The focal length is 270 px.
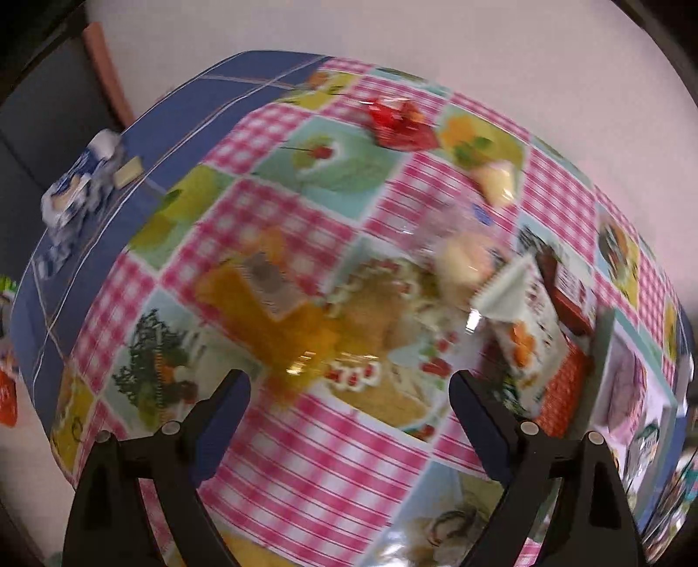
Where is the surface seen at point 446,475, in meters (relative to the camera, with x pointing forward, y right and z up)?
(0.149, 0.070, -0.124)

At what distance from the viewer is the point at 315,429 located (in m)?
0.158

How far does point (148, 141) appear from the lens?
9.72 inches

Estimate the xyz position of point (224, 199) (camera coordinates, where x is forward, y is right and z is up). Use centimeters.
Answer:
(21.1, -11.1, 9.0)

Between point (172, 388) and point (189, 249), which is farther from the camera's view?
point (189, 249)

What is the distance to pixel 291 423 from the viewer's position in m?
0.158

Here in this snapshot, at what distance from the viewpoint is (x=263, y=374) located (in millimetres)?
168

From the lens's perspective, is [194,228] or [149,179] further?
[149,179]

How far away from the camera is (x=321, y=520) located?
13.6 cm

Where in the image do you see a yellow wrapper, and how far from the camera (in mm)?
(261, 300), 137 mm

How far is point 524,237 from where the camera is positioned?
0.213 m

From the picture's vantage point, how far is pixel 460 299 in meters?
0.160

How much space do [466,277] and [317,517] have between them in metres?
0.187

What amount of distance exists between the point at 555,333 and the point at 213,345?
0.786ft

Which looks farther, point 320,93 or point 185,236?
point 320,93

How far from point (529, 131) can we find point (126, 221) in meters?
0.521

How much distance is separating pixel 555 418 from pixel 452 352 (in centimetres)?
11.2

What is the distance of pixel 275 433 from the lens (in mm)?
156
